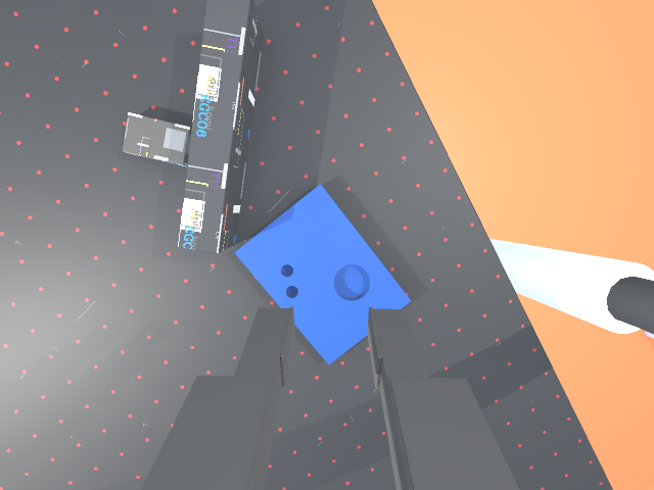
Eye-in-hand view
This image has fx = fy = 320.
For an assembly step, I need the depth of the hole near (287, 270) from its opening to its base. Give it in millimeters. 15
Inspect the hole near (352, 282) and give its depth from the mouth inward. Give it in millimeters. 10
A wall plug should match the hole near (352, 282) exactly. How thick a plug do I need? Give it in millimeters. 43
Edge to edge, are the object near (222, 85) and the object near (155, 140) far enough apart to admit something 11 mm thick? Yes
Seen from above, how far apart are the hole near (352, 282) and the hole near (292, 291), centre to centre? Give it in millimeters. 70
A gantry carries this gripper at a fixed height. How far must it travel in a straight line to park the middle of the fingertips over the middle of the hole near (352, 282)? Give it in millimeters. 55
